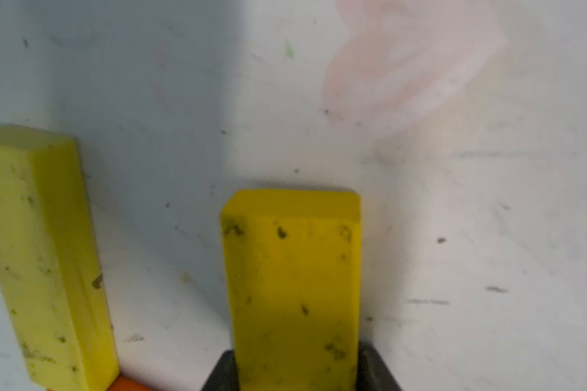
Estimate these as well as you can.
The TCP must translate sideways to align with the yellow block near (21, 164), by 71 mm to the left.
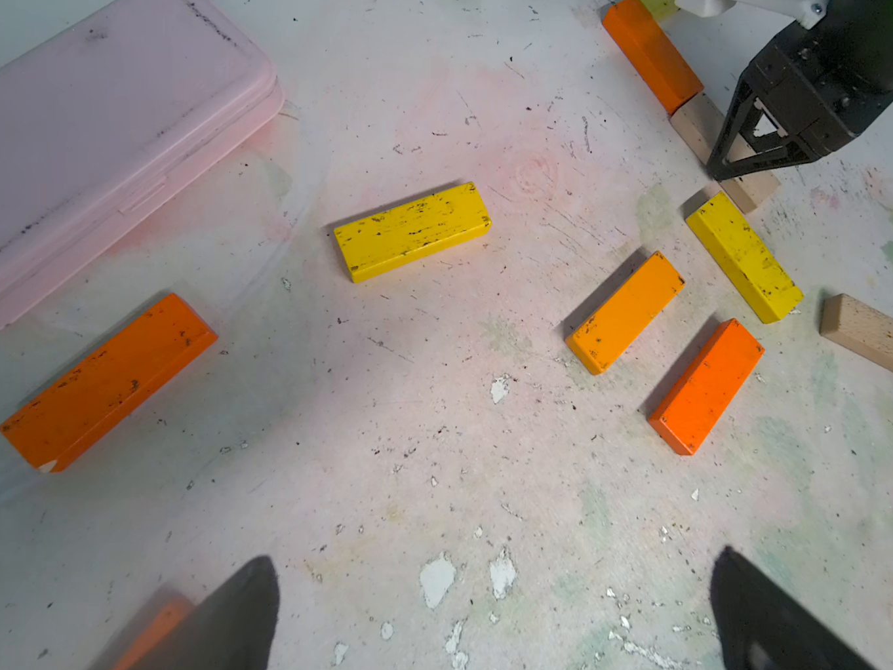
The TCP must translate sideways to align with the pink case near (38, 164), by 219 mm to the left.
